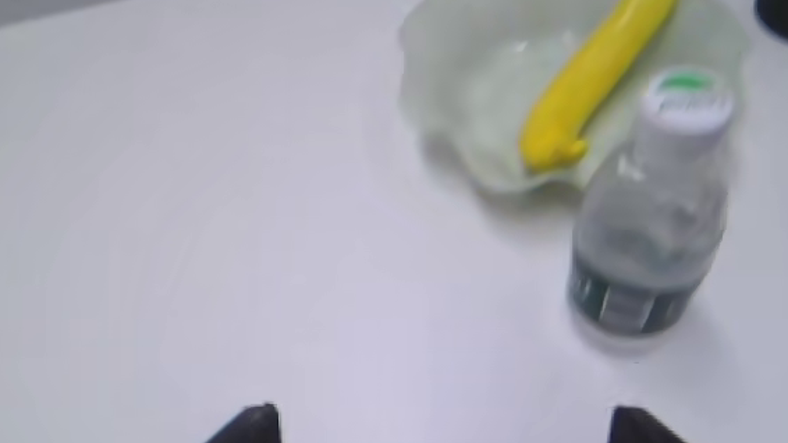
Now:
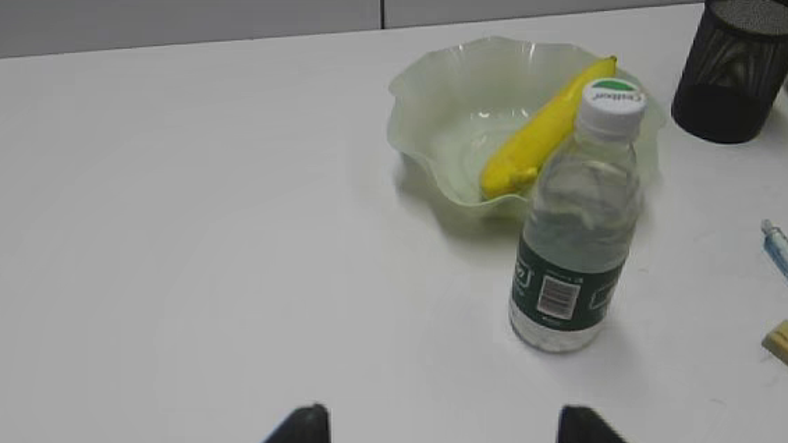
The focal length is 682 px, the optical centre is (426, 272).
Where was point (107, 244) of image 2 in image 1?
[111, 258]
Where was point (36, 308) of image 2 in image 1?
[47, 345]
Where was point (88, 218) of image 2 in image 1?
[88, 225]
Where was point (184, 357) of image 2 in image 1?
[206, 394]
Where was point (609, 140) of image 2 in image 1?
[684, 154]
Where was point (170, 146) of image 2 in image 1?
[166, 122]
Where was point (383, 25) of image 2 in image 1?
out of view
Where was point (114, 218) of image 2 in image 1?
[115, 222]
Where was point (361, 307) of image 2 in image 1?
[394, 315]
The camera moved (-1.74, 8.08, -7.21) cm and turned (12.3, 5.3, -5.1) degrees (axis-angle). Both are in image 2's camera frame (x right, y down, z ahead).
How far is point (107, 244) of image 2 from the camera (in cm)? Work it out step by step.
Match in image 1: (111, 258)
Lens distortion: small
With the camera's turn undone = (111, 258) rotated by (-12.3, -5.3, 5.1) degrees = (21, 376)
Disparity in y = 376 - 244 = 132 px
Pixels from centre = 376 - 272 = 104 px
Depth = (focal length * move down - pixels from centre * move ahead) / disparity = (682 * 8.08 - 104 * (-7.21)) / 132 = (5510.56 - (-749.84)) / 132 = 6260.4 / 132 = 47.4 cm
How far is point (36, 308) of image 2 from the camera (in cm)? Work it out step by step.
Match in image 1: (47, 345)
Lens distortion: small
With the camera's turn undone = (47, 345) rotated by (-12.3, -5.3, 5.1) degrees = (-72, 467)
Disparity in y = 467 - 308 = 159 px
Pixels from centre = 467 - 272 = 195 px
Depth = (focal length * move down - pixels from centre * move ahead) / disparity = (682 * 8.08 - 195 * (-7.21)) / 159 = (5510.56 - (-1405.95)) / 159 = 6916.51 / 159 = 43.5 cm
